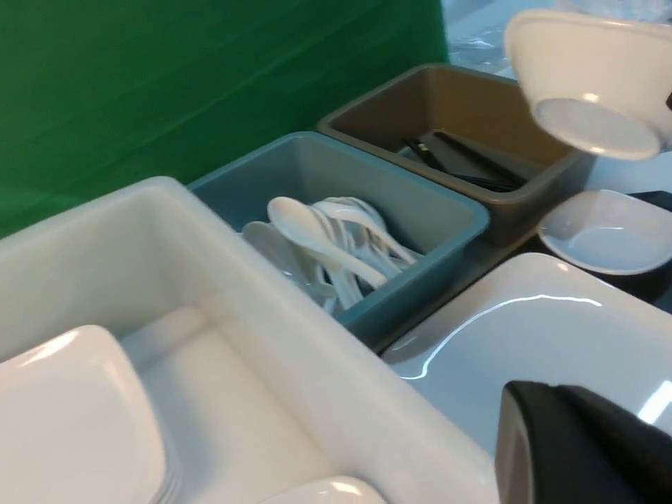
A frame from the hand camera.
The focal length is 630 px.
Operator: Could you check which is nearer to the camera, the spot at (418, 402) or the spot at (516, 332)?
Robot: the spot at (418, 402)
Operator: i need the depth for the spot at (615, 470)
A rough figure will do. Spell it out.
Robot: eighty-eight millimetres
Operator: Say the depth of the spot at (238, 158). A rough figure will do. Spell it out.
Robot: seven hundred seventy-two millimetres
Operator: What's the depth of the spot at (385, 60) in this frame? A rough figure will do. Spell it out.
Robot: eight hundred eighty millimetres
